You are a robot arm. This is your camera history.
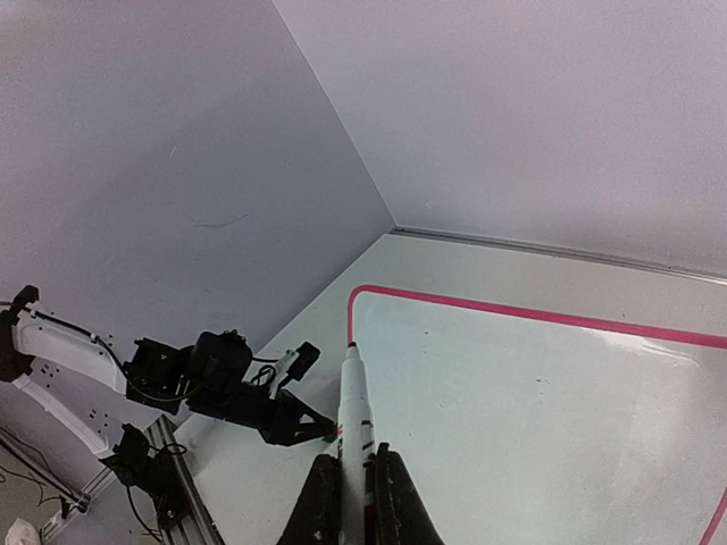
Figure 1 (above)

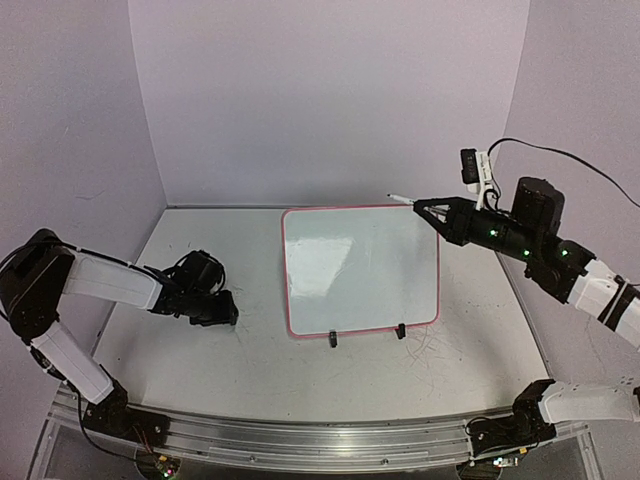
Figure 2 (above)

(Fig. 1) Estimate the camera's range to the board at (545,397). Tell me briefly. That's 23.6 cm.
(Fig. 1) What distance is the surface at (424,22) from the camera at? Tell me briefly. It's roughly 55.0 cm from the lens.
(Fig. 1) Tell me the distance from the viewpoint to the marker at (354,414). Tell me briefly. I'd estimate 10.4 cm.
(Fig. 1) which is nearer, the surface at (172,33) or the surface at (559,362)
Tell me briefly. The surface at (559,362) is the nearer one.
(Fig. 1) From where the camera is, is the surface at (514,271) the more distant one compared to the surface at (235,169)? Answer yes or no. No.
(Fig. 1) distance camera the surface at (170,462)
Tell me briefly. It's 64.5 cm away.
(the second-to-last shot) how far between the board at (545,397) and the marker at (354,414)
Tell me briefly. Roughly 19.1 cm.
